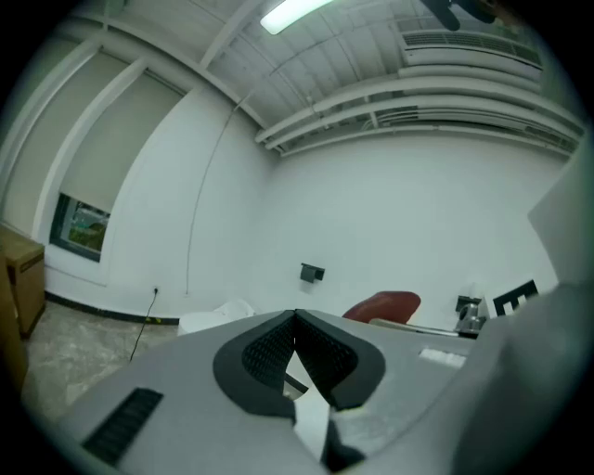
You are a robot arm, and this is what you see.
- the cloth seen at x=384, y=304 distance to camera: 0.5 ft
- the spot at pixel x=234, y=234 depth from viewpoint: 5.5 ft
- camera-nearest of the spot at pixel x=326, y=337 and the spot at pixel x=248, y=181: The spot at pixel x=326, y=337
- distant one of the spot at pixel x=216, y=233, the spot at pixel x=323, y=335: The spot at pixel x=216, y=233
